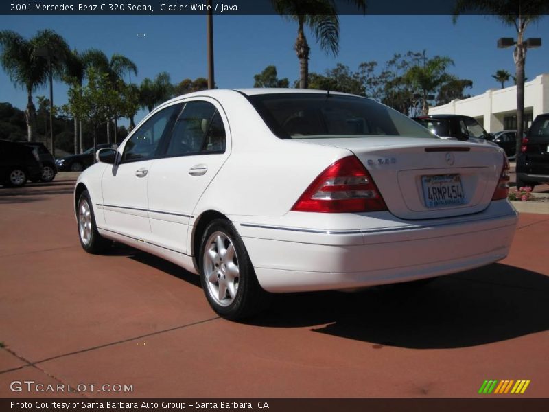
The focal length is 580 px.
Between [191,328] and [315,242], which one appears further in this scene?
[191,328]

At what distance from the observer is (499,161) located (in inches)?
157

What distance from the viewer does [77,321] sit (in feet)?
13.3

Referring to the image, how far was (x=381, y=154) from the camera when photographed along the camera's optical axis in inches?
133

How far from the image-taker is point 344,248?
10.5 ft

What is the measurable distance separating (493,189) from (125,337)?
2632 mm

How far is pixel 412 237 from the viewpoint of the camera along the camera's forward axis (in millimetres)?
3359

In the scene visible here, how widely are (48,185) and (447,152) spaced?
60.6ft

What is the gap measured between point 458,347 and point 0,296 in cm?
357

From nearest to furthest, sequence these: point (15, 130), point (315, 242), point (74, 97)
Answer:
point (315, 242), point (74, 97), point (15, 130)

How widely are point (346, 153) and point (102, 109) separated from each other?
3492 centimetres

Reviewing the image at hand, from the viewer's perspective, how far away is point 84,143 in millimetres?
73812

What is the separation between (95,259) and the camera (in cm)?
615

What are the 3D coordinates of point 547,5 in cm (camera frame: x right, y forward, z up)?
(809, 1712, 592)

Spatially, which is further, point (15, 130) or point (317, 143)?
point (15, 130)

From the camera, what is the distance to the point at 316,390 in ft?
9.59

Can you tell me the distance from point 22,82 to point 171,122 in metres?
32.9

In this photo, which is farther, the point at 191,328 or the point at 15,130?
the point at 15,130

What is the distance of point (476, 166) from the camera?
12.5 feet

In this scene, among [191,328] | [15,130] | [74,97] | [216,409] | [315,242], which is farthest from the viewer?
[15,130]

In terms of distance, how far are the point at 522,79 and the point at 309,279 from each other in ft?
64.2

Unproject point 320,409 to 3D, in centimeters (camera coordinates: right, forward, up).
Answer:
(22, 273, -96)

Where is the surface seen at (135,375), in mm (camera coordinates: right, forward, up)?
(-753, 3135, -916)
